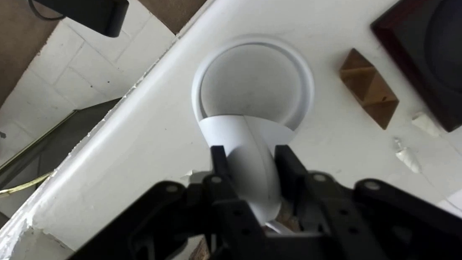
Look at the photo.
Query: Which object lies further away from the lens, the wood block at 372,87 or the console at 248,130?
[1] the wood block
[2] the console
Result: 1
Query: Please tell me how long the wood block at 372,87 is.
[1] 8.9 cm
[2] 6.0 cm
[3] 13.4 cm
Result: 2
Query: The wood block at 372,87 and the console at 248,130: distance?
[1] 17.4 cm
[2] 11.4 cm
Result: 2
